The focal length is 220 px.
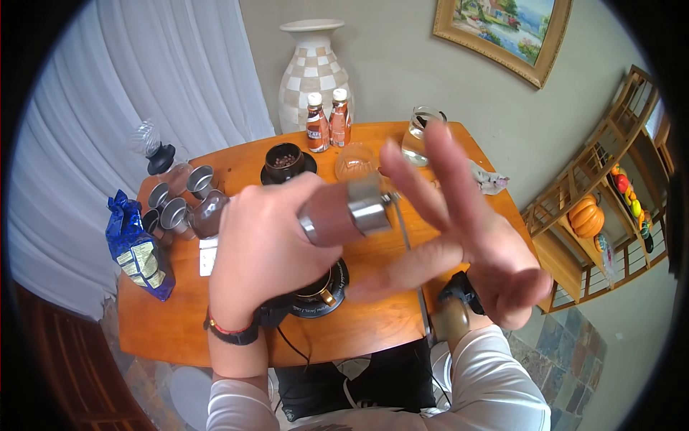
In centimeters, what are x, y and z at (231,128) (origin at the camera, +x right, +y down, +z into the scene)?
(-78.0, -64.6, 124.4)

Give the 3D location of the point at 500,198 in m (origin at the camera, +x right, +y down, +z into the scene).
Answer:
(0.440, -0.072, 0.519)

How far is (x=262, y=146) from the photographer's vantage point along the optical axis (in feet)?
1.993

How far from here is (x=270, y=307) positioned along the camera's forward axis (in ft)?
0.738

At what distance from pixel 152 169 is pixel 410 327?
0.718 meters

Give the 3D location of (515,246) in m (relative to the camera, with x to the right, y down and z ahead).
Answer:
(0.090, 0.012, 0.092)

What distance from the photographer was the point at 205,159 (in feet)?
1.786

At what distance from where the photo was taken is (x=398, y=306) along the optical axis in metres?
0.393

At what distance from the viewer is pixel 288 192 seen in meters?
0.168

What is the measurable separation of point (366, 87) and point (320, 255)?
111.2 cm

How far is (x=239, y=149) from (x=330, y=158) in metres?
0.288

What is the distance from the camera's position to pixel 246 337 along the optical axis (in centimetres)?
20.5

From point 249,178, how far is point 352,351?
491mm

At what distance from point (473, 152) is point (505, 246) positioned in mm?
644

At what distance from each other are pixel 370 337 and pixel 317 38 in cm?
111.9

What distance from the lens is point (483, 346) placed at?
233 millimetres

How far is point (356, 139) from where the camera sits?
58.4cm

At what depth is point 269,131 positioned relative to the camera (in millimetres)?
1464
